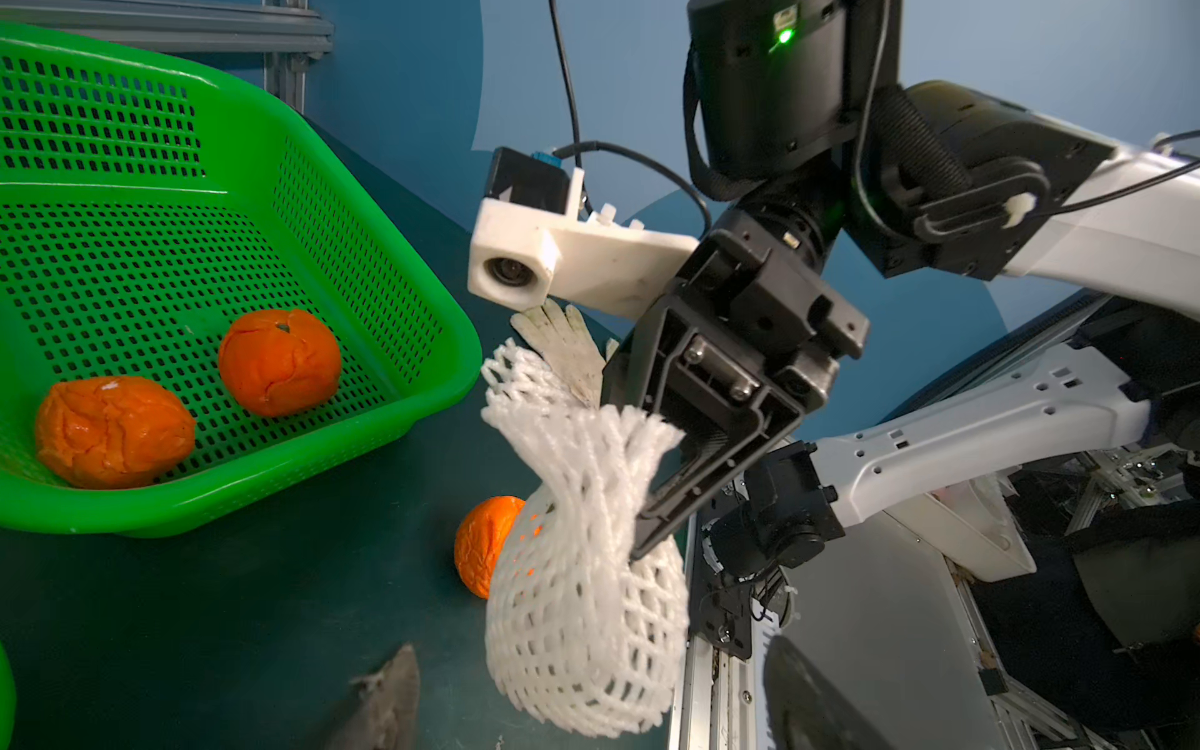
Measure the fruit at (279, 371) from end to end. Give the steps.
Actual size ≈ 6.9 cm
Edge pixels: (278, 310), (281, 416)
Size in pixels = √((281 − 278)² + (416 − 310)²) = 106 px
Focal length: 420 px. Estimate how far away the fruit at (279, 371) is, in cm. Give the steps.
Depth = focal length × actual size / size in pixels = 420 × 6.9 / 106 = 27.3 cm
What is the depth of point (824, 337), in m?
0.144
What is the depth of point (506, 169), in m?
0.149
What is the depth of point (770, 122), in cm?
15.6
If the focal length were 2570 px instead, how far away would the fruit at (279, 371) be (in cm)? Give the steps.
Depth = focal length × actual size / size in pixels = 2570 × 6.9 / 106 = 167.3 cm
